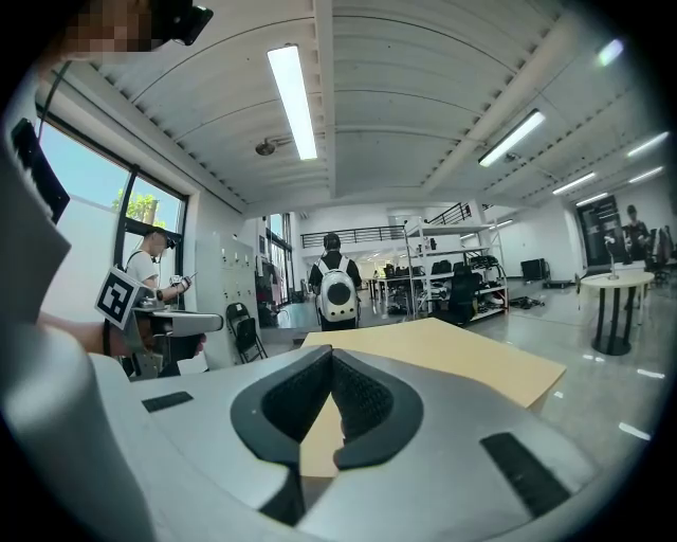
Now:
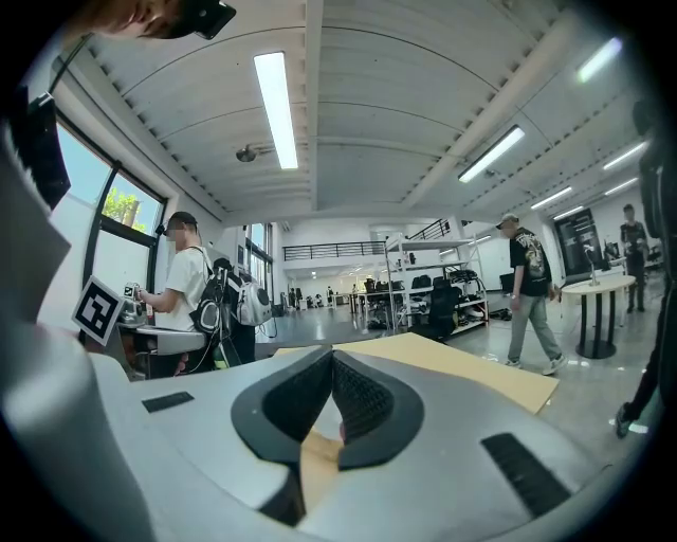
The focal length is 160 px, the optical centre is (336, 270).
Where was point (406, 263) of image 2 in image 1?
[427, 248]
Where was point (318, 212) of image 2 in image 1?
[337, 199]
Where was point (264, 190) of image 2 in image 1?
[283, 180]
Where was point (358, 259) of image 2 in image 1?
[376, 245]
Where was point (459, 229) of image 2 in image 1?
[480, 213]
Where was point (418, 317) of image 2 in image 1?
[438, 302]
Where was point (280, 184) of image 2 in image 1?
[299, 174]
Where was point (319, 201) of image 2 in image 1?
[338, 188]
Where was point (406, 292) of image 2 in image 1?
[427, 278]
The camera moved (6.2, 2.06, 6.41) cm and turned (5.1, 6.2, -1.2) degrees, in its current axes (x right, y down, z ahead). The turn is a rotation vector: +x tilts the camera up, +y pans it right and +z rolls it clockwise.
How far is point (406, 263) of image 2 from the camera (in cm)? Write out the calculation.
Same point in image 1: (427, 248)
Lens distortion: too large to triangulate
Depth ~ 256.2 cm
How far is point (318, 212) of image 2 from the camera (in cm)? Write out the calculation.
Same point in image 1: (337, 199)
Lens distortion: small
Corrected for the turn = (337, 199) rotated by (-5.1, -6.2, 1.2) degrees = (321, 215)
Shift in x = 321 - 318 = 3 px, too small to triangulate
Depth ~ 293.0 cm
